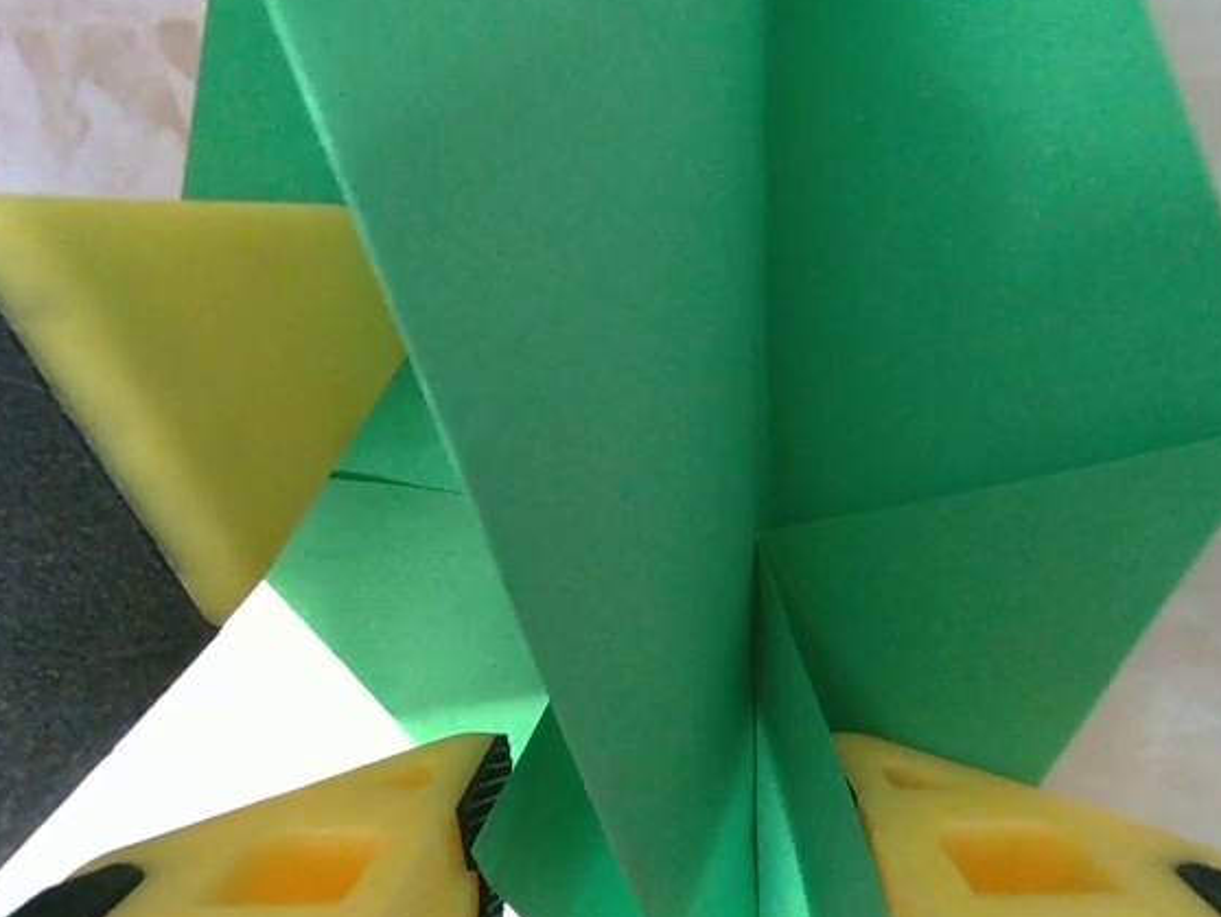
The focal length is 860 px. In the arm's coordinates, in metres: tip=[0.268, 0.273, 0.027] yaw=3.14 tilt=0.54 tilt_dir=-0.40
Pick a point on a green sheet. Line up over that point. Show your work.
Green sheet: pixel (797, 241)
Going straight down, the gripper lands at: (660, 774)
Gap right in the image ~ 0.009 m
Gap up in the image ~ 0.056 m
Image right, in the arm's axes = (cos(yaw), sin(yaw)) = (cos(3.14), sin(3.14)) = (-1.000, 0.002)
Image up, in the arm's axes = (-sin(yaw), cos(yaw)) = (-0.002, -1.000)
Move = gap right * image right + gap up * image up = 0.009 * (-1.000, 0.002) + 0.056 * (-0.002, -1.000) = (-0.009, -0.056) m
Goal = tip + move = (0.268, 0.273) + (-0.009, -0.056) = (0.259, 0.217) m
Distance to move = sqrt((-0.009)**2 + (-0.056)**2) = 0.057 m
Lined up before the move (within 0.02 m)? 0.057 >= 0.02, so no
